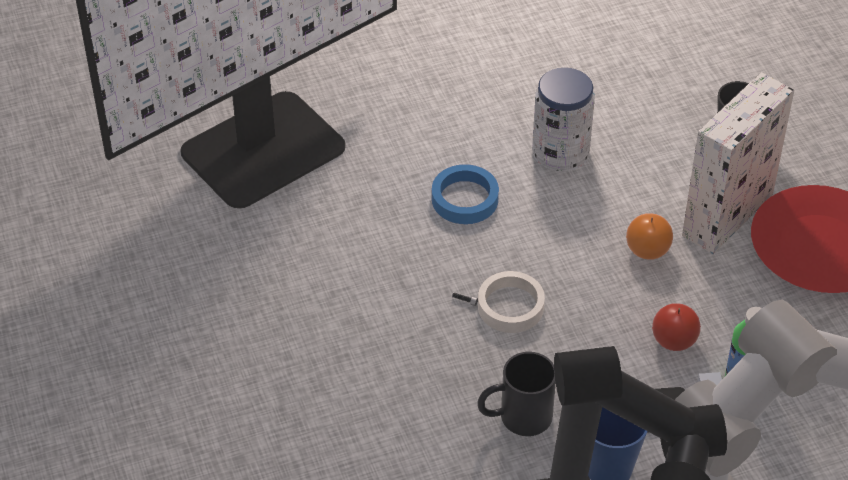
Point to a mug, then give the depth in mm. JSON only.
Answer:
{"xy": [524, 394], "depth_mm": 2468}

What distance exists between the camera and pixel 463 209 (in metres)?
2.783

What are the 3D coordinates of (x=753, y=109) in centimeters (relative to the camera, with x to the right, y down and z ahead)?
(47.0, -18.6, 263.9)

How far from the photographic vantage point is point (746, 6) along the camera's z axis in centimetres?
311.9

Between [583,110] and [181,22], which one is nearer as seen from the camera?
[181,22]

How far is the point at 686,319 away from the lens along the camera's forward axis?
2596mm

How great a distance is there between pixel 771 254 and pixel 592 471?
490 millimetres

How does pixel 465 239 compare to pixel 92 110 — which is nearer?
pixel 465 239

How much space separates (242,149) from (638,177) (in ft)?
2.022

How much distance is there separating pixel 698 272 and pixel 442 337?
0.398 meters

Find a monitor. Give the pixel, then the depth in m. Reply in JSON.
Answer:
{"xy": [208, 65], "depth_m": 2.688}

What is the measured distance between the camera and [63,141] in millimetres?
2913

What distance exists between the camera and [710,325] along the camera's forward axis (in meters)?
2.666

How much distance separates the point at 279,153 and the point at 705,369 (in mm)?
748

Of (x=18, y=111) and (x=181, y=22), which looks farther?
(x=18, y=111)

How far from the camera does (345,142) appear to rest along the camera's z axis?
291.0 cm

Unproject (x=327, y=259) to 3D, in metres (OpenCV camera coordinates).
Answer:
(-0.143, 0.029, 2.750)

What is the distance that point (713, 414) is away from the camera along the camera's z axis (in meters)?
2.136

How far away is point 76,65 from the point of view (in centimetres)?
302.7
